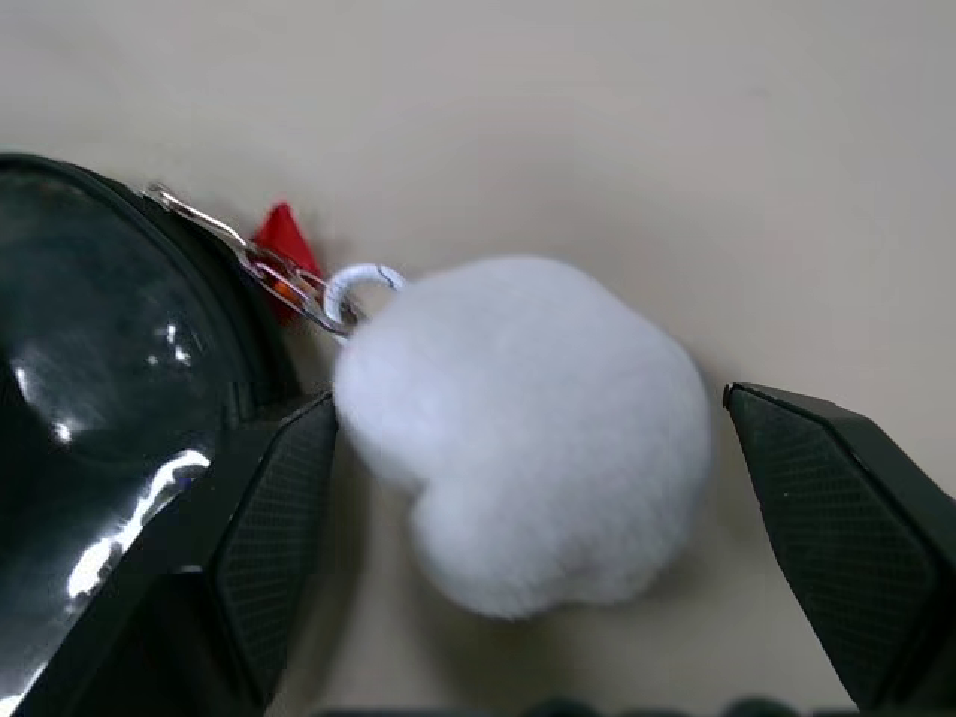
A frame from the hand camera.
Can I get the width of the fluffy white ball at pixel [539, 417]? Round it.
5 centimeters
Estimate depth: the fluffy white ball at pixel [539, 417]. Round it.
8 centimeters
